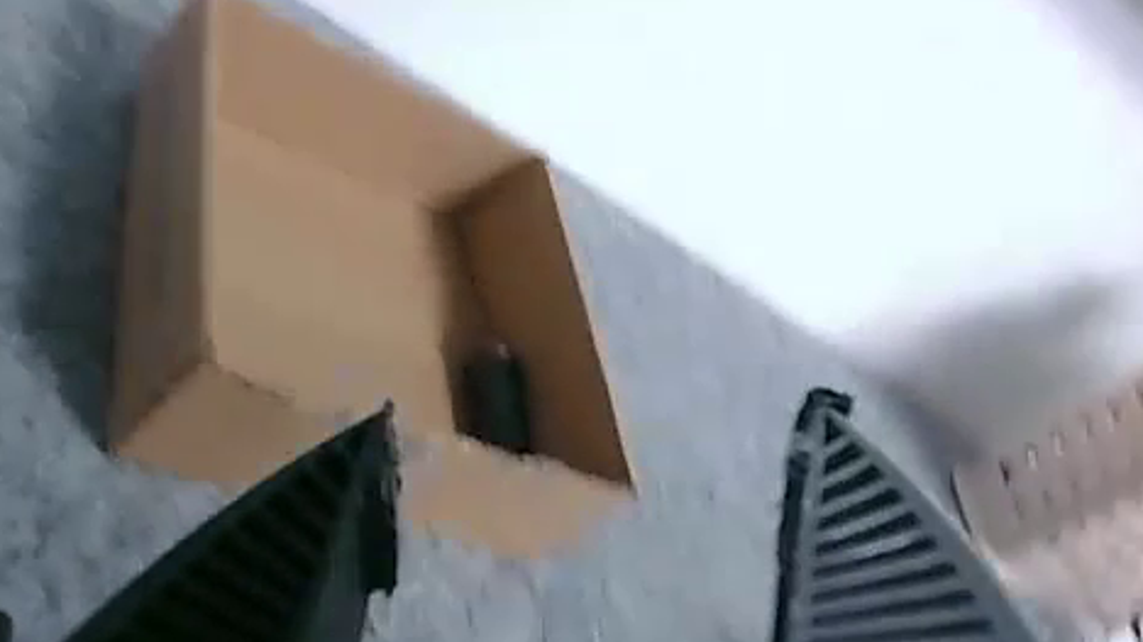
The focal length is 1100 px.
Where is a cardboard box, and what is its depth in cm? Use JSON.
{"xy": [335, 230], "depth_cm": 40.1}
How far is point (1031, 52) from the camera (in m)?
0.51
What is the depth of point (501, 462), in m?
0.31
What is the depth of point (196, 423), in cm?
27.4
